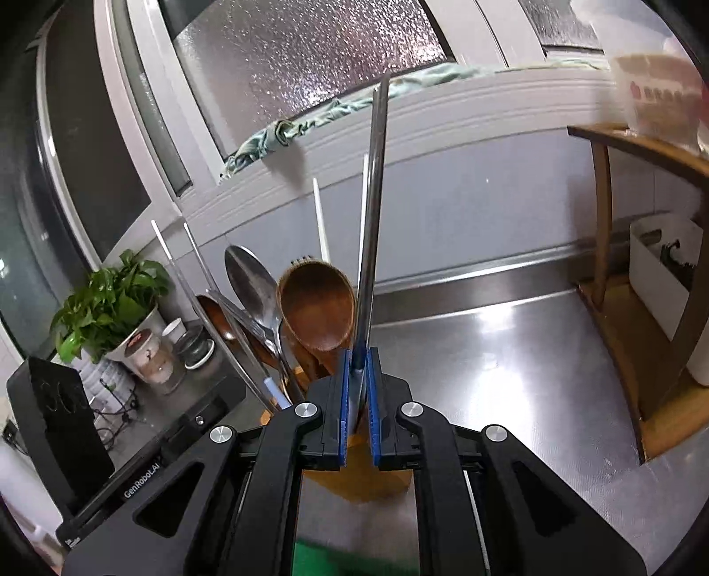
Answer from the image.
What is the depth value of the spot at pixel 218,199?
The depth is 0.324 m.

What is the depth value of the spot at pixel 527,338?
The depth is 0.238 m.

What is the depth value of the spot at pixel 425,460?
The depth is 0.058 m.

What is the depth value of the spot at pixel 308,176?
The depth is 0.281 m.

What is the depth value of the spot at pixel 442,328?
The depth is 0.307 m.

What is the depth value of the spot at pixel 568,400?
The depth is 0.164 m.

